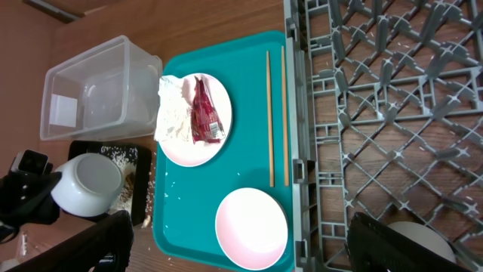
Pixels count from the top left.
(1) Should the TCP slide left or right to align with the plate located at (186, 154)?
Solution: It's left for the plate located at (186, 154).
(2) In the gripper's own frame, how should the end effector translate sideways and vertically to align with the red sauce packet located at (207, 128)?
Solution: Shift 2.5 in to the left and 4.3 in down.
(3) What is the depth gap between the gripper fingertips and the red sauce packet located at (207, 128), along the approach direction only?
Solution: Approx. 14.0 in.
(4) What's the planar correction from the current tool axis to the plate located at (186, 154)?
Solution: The sideways and vertical offset from the gripper's axis to the plate located at (186, 154) is 4.2 in to the left and 6.7 in down.
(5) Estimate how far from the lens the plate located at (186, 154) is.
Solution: 19.4 in, roughly.
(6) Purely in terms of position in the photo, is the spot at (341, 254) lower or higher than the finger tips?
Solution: In the photo, the spot at (341, 254) appears lower than the finger tips.
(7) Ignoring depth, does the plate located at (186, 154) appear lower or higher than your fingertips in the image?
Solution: The plate located at (186, 154) is higher in the image.
